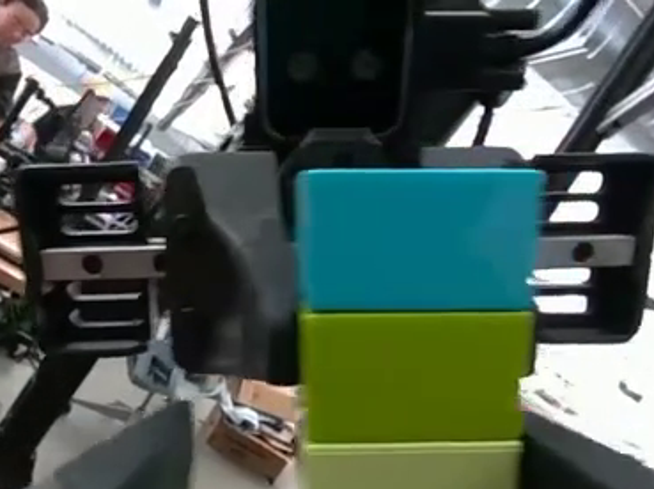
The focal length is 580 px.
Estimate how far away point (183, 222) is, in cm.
15.2
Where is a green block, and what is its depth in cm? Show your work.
Location: (412, 374)
Opposite edges: (302, 377), (521, 377)
Apparent span = 521 - 302 = 219 px
True span ~ 3.3 cm
Depth = focal length * true span / apparent span = 580 * 3.3 / 219 = 8.7 cm
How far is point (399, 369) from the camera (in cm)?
8.7
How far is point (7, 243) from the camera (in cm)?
203.0
